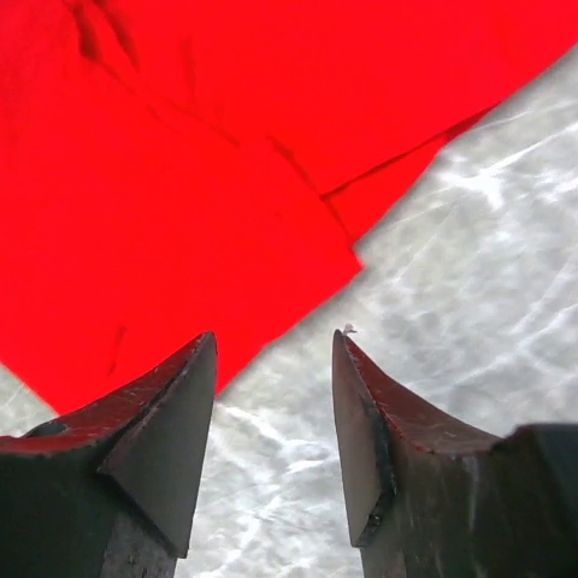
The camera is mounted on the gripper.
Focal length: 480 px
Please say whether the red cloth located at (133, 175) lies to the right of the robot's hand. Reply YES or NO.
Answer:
NO.
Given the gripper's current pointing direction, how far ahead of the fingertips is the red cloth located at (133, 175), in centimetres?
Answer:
About 13.2 centimetres.
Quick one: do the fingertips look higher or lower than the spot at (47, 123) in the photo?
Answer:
Lower.
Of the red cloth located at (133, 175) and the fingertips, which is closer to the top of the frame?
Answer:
The red cloth located at (133, 175).
